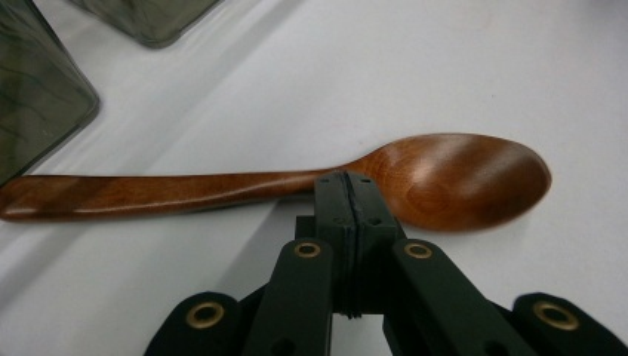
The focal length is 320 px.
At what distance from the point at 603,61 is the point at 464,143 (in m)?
0.137

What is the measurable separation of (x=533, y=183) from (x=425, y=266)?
0.197 ft

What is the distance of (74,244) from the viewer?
0.108 metres

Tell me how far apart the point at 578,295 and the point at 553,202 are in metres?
0.037

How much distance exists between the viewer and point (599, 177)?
142 mm

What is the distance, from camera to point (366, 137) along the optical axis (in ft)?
0.454

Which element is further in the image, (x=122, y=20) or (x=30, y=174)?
(x=122, y=20)

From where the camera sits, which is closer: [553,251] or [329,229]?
[329,229]

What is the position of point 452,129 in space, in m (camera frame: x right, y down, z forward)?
(0.062, -0.022, 0.145)

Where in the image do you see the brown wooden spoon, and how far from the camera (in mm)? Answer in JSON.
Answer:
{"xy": [282, 184], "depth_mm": 110}

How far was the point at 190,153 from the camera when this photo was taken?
126mm

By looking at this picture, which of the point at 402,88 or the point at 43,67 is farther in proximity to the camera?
the point at 402,88

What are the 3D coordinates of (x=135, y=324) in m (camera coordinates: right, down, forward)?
(-0.057, 0.046, 0.101)

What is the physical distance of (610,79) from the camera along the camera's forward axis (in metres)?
0.169

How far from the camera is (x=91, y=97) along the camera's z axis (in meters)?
0.119

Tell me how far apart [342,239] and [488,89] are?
127 mm

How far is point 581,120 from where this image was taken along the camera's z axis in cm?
15.5

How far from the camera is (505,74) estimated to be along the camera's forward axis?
0.532 feet
